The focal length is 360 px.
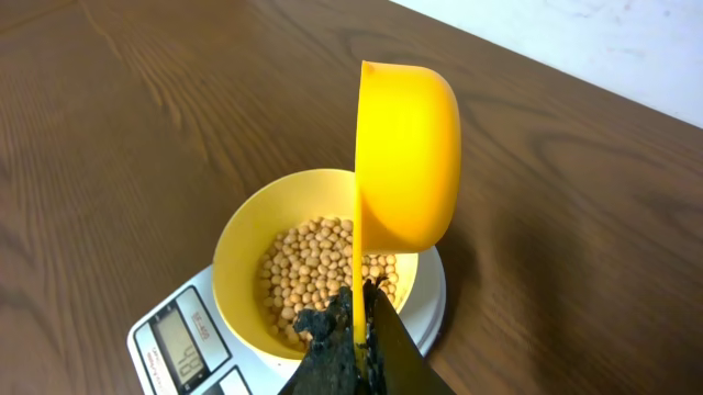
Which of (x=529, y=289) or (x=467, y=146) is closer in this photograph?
(x=529, y=289)

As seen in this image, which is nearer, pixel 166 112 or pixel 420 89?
pixel 420 89

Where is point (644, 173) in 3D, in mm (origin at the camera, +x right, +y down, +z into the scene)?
(253, -19, 301)

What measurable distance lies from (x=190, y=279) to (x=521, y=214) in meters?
0.28

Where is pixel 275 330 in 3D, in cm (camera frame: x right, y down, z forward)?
(-4.4, 8.1, 21.2)

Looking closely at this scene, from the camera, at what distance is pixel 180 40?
0.54 meters

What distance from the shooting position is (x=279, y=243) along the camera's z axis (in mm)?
253

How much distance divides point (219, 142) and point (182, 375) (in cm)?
24.0

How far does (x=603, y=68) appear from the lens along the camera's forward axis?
35.4cm

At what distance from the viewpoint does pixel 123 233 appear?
0.34 metres

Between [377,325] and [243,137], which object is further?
[243,137]

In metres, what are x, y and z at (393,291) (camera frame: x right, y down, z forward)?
(0.028, 0.059, 0.220)

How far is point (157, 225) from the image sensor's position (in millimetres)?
336

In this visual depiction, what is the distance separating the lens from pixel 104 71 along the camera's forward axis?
0.51 metres

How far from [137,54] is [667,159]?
0.66 metres

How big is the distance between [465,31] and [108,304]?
0.49 m

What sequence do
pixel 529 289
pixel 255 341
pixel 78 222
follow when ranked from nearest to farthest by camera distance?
pixel 255 341
pixel 529 289
pixel 78 222

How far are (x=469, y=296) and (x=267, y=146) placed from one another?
0.25 metres

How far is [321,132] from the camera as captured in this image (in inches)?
14.98

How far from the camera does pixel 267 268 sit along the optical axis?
0.790 feet

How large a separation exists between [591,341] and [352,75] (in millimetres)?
350

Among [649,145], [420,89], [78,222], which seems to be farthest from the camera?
[78,222]

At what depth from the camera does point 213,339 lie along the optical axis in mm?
245
